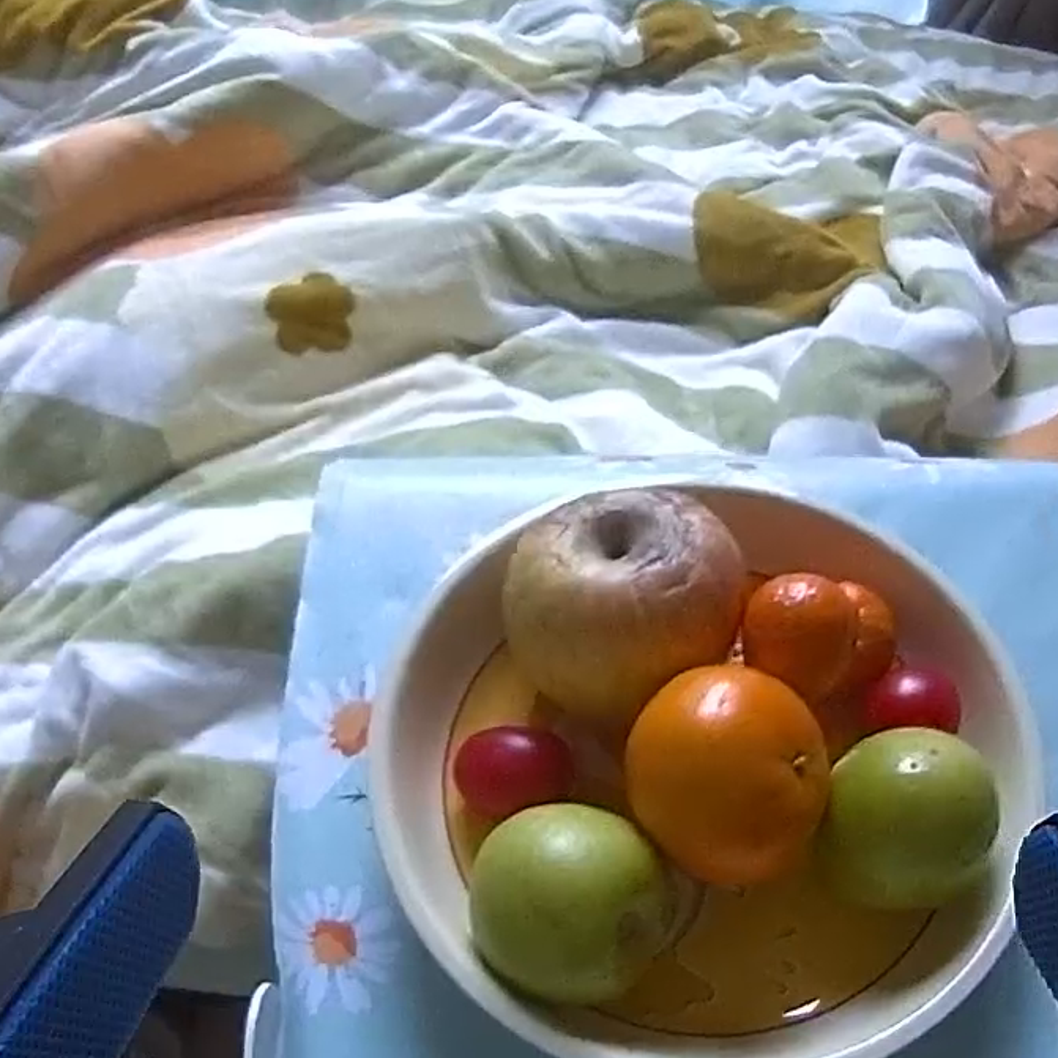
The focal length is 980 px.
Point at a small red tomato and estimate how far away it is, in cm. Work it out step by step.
Pixel: (508, 768)
Edge pixels: (456, 785), (568, 750)
Apparent size = √((568 − 456)² + (785 − 750)²) = 117 px
Real size ≈ 3.4 cm
Distance from the camera = focal length × real size / apparent size = 980 × 3.4 / 117 = 28.5 cm
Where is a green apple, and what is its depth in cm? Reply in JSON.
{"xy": [912, 825], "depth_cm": 24.1}
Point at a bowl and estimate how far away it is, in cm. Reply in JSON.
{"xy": [894, 983], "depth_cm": 24.7}
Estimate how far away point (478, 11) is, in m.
1.027
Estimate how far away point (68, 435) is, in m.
0.585
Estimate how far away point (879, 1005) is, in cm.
23.9
